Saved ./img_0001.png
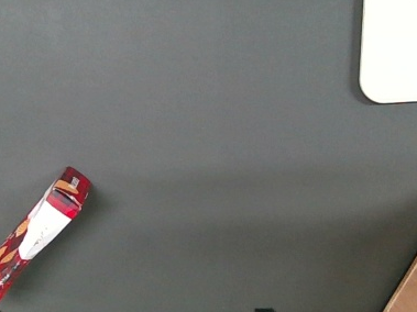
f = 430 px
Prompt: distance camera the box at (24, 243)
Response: The depth is 48.0cm.

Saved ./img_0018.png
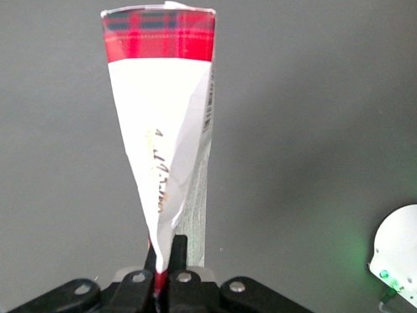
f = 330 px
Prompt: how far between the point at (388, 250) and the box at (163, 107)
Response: 60.6cm

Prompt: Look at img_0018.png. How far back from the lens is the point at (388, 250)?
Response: Estimated at 59.3cm.

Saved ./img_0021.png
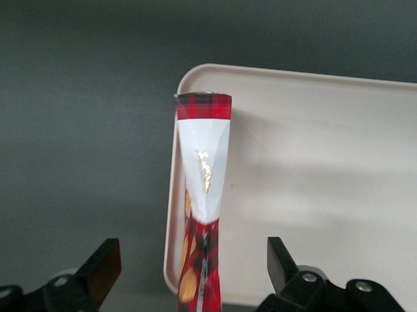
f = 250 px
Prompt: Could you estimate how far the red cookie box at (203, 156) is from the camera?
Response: Somewhere near 17.3cm.

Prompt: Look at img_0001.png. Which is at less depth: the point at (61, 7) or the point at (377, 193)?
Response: Should be the point at (61, 7).

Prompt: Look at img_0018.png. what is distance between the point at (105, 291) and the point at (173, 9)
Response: About 10.2cm apart.

